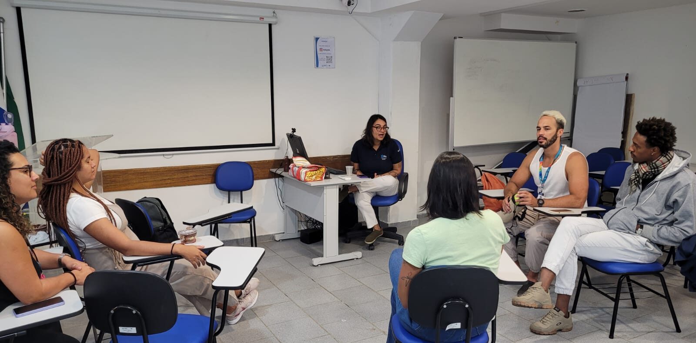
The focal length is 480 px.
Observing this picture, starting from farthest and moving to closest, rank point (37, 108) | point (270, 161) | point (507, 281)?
point (270, 161) > point (37, 108) > point (507, 281)

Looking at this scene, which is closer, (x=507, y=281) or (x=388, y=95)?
(x=507, y=281)

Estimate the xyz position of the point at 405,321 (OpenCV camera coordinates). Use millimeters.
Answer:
(227, 595, 1898)

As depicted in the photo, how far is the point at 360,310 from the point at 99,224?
1712 millimetres

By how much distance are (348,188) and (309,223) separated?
1.92ft

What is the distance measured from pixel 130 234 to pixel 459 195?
5.47ft

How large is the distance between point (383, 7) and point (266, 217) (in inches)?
90.0

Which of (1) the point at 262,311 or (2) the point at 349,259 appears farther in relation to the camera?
(2) the point at 349,259

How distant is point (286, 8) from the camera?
4375mm

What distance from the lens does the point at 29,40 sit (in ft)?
11.8

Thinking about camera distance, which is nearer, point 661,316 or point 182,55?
point 661,316

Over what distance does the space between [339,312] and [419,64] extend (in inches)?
113

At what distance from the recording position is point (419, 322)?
1742mm

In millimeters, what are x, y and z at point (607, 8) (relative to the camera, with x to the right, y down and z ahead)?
(2884, -1810, 5301)

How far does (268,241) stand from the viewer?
4727mm

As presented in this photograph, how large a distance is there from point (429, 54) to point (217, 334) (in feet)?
13.9

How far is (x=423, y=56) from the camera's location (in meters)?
5.37

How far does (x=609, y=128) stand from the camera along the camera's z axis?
571cm

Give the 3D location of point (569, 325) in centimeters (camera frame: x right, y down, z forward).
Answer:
(131, 91, 283)

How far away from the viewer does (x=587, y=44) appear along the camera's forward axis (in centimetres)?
602

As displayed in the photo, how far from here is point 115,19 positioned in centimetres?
387

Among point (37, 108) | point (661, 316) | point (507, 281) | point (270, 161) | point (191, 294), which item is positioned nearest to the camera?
point (507, 281)

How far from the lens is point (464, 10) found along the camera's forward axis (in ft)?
14.6
